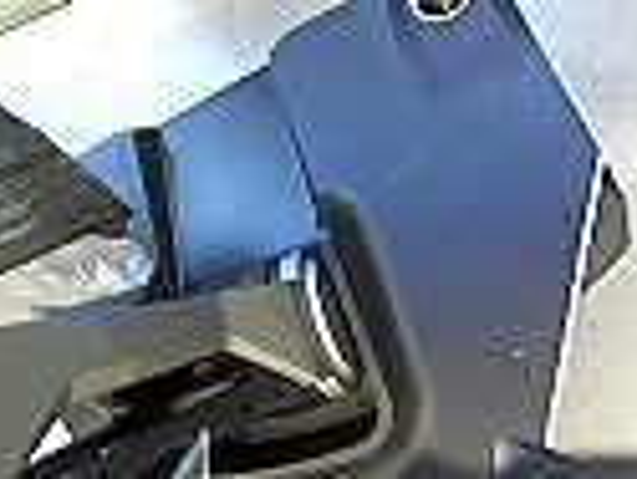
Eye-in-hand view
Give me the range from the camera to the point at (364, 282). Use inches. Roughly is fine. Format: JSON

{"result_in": 16}

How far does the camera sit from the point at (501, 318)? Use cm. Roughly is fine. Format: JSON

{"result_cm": 38}

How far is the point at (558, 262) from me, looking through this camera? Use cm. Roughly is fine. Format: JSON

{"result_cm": 37}

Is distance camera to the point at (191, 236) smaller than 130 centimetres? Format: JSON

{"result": true}

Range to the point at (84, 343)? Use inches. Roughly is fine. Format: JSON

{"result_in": 7}

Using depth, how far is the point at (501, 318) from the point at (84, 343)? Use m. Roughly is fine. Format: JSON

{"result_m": 0.31}

